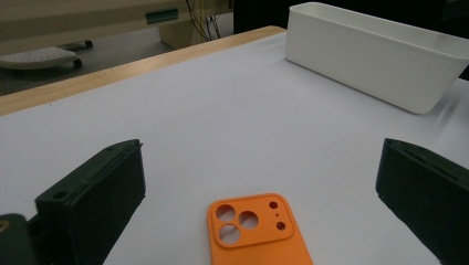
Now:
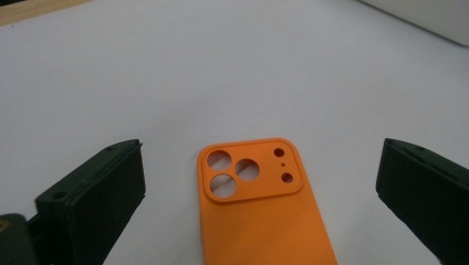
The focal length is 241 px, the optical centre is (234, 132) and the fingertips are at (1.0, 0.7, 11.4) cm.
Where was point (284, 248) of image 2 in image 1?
out of view
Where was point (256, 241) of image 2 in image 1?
out of view
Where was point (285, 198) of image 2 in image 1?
[281, 242]
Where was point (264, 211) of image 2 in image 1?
[264, 254]
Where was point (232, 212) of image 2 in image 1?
[238, 256]
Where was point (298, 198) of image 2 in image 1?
[290, 242]
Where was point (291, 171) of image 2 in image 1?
[284, 220]
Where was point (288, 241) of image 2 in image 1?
out of view
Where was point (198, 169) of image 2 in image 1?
[208, 220]
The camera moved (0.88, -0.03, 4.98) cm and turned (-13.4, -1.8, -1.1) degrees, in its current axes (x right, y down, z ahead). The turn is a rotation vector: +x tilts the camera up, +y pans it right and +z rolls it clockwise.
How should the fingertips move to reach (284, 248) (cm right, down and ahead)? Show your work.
In image 1: out of view, so can't triangulate
Depth ≈ 14.1 cm
Right of the camera = (x - centre x) × depth / focal length = (284 - 234) × 14.1 / 241 = 2.9 cm
Down from the camera = (y - centre y) × depth / focal length = (248 - 132) × 14.1 / 241 = 6.8 cm
Offset = (right, down, depth) - fingertips = (2.9, 6.8, 14.1) - (1.0, 0.7, 11.4) = (1.9, 6.1, 2.7) cm
Would closing now pinch that exact spot? no
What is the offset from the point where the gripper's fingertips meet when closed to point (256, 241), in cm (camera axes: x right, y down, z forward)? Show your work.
In image 1: out of view, so can't triangulate
Depth ≈ 14.3 cm
Right of the camera = (x - centre x) × depth / focal length = (256 - 234) × 14.3 / 241 = 1.3 cm
Down from the camera = (y - centre y) × depth / focal length = (241 - 132) × 14.3 / 241 = 6.5 cm
Offset = (right, down, depth) - fingertips = (1.3, 6.5, 14.3) - (1.0, 0.7, 11.4) = (0.3, 5.8, 2.9) cm
Would closing now pinch that exact spot? no
